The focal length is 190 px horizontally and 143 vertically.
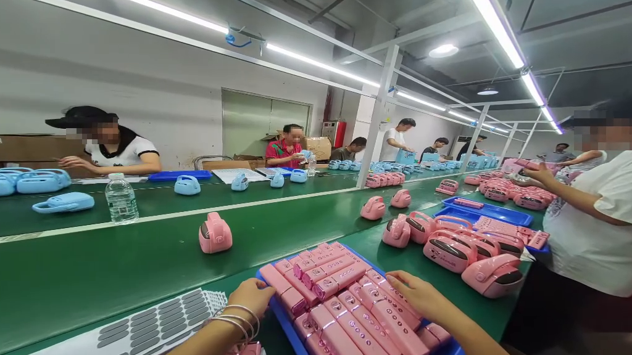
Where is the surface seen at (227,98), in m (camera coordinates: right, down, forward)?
(-1.420, -1.681, 2.953)

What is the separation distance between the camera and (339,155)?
2.595 metres

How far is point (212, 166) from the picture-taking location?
2.123 m

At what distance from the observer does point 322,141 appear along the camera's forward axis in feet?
11.445

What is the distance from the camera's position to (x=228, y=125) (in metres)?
3.238

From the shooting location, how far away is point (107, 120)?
35.79 inches

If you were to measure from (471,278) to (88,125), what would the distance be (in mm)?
1746

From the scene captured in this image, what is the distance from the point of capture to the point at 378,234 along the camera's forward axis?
2.335 ft

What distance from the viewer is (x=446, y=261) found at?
549 millimetres

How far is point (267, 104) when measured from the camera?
11.203ft

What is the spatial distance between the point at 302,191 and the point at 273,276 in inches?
40.66

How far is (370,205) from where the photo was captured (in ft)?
2.670

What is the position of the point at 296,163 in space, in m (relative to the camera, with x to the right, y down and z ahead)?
(-0.225, -0.214, 2.104)

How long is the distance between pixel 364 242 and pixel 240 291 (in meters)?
0.436

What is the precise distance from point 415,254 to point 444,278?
0.382 feet

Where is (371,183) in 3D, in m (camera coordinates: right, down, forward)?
(0.395, 0.051, 1.388)
